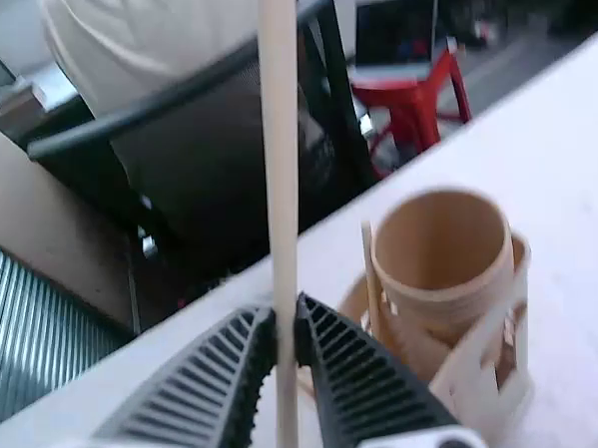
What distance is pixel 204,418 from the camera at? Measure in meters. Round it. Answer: 0.09 m
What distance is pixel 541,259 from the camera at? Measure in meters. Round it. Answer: 0.43 m
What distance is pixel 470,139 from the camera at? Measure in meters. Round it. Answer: 0.57 m
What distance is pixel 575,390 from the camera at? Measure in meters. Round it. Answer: 0.35 m
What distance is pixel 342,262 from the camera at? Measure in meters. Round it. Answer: 0.51 m
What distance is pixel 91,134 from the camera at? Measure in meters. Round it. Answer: 0.69 m
